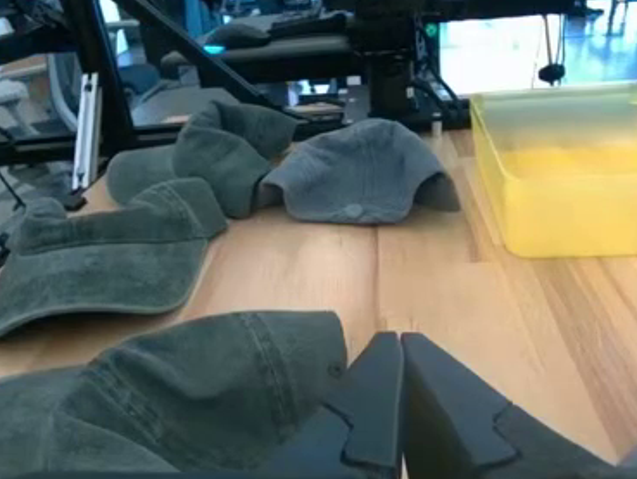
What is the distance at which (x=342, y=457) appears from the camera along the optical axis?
60 millimetres

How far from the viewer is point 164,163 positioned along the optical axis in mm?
593

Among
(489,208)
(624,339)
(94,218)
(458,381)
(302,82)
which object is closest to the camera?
(458,381)

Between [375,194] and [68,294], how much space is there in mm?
265

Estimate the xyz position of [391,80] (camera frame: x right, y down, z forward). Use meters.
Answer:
(0.091, -0.197, 0.698)

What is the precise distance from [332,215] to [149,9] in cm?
37.4

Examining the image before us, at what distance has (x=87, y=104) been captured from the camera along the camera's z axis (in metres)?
0.713

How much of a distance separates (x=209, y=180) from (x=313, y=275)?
6.21 inches

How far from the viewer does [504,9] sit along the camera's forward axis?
96.7 cm

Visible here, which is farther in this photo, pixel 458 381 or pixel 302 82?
pixel 302 82

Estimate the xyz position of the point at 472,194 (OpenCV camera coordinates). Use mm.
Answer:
(149, -43, 536)

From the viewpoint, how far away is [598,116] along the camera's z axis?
1.991 ft

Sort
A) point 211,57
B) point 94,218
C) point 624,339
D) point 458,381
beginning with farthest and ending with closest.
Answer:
point 211,57 → point 94,218 → point 624,339 → point 458,381

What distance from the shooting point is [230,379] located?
28.1 cm

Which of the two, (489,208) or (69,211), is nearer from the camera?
(489,208)

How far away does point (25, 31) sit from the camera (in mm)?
739

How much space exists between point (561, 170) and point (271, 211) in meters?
0.301

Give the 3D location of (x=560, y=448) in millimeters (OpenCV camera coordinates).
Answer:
(28, 24, 61)

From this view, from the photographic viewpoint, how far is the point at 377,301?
40.2 centimetres

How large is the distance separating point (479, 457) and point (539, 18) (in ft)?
3.647

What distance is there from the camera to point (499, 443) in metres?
0.063

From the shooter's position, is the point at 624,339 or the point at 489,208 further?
the point at 489,208

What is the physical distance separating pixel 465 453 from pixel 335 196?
0.457 m
